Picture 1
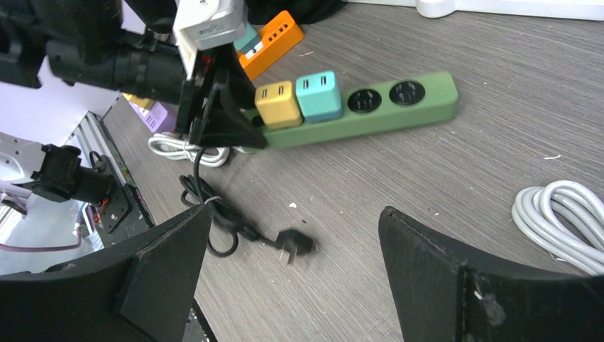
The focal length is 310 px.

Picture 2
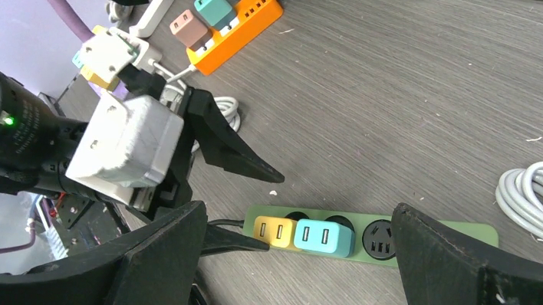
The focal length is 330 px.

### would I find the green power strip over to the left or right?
right

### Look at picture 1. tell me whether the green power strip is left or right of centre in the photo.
right

